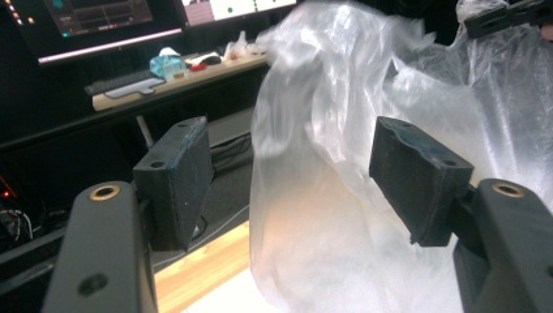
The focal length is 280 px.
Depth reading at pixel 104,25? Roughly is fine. 1.2 metres
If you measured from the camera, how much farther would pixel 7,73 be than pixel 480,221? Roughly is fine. 1.3 metres
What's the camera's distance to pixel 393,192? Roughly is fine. 0.1 metres
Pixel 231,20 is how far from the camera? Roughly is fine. 1.5 metres
